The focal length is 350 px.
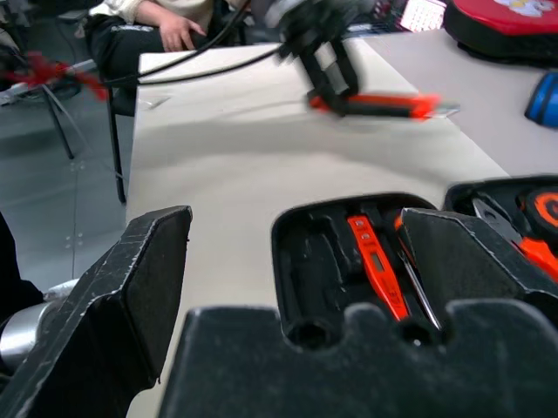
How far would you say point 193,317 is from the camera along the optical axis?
5.0cm

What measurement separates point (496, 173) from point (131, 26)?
110.7 cm

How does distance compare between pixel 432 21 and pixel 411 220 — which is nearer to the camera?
pixel 411 220

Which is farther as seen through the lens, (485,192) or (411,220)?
(485,192)

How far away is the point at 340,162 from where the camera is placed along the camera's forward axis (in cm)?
36.1

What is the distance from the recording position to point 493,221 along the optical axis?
269mm

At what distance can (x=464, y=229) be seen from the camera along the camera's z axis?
7.3 centimetres

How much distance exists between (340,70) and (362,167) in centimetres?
10.2

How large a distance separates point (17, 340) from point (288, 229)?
26.7 centimetres

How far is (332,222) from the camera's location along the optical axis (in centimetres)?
27.5

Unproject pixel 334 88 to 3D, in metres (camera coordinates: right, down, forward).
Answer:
(0.051, -0.109, 0.306)

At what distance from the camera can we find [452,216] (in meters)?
0.079

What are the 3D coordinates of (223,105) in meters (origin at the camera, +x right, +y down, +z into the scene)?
(-0.069, -0.136, 0.443)

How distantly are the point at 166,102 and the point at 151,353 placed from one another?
43.9cm

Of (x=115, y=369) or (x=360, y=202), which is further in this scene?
(x=360, y=202)

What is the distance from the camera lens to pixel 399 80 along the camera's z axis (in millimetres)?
501

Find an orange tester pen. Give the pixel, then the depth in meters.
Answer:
(375,260), 0.247 meters

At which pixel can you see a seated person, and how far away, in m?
[166, 23], 0.974 m

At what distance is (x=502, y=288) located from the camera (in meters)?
0.062
